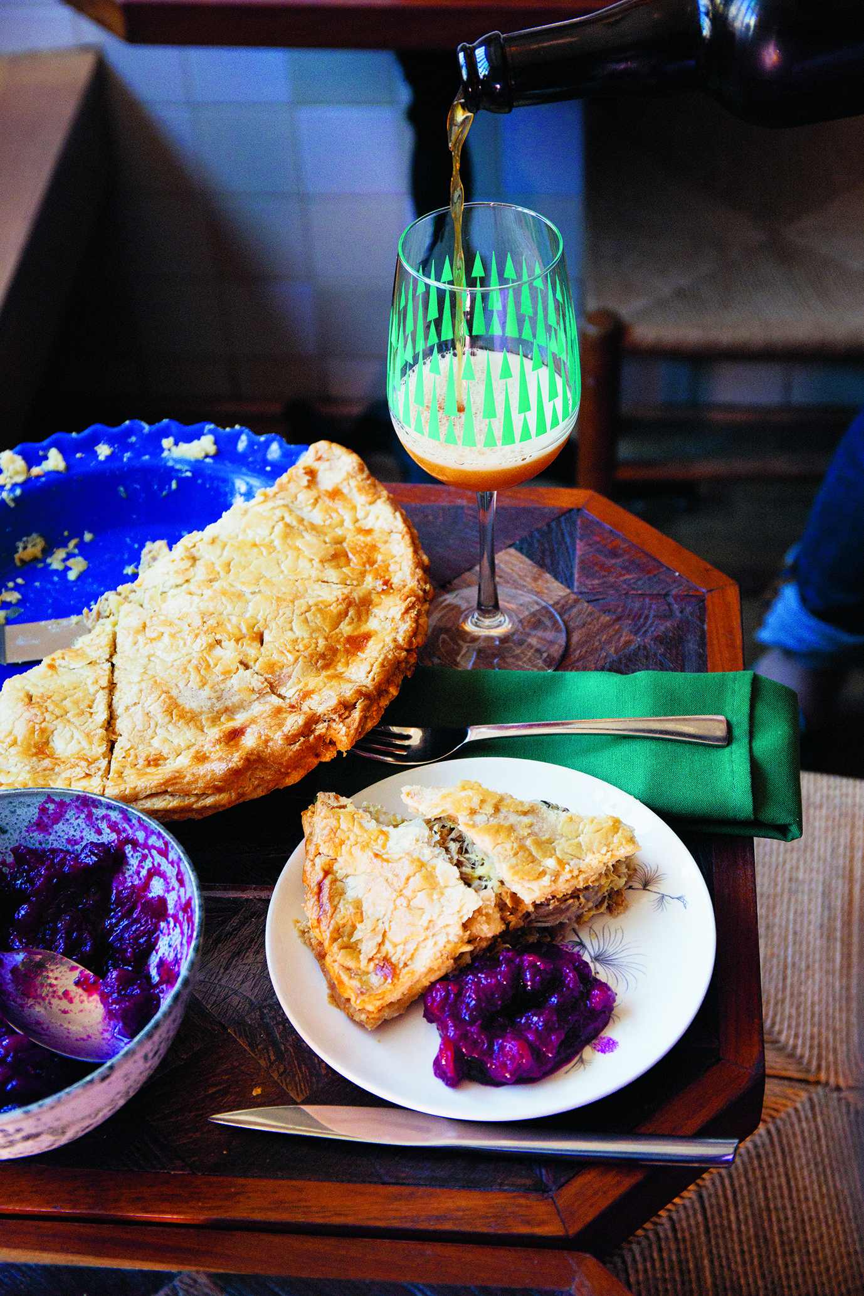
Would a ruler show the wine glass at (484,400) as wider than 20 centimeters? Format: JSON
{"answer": false}
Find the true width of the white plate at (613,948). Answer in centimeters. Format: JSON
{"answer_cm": 18.2}
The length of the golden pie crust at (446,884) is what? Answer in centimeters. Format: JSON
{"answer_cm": 14.7}
